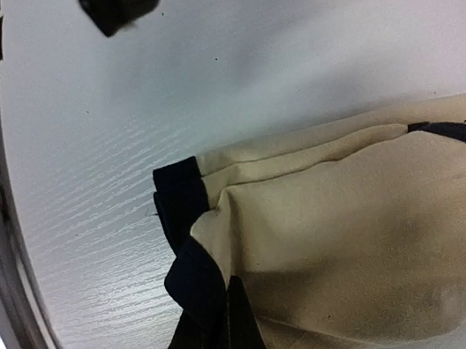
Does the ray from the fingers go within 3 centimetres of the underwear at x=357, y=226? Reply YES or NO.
NO
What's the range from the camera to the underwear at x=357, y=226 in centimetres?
Depth: 9.2 centimetres.
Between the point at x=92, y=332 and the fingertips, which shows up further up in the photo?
The fingertips are further up in the photo.
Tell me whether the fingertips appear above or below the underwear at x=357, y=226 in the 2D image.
In the 2D image, the fingertips are below the underwear at x=357, y=226.
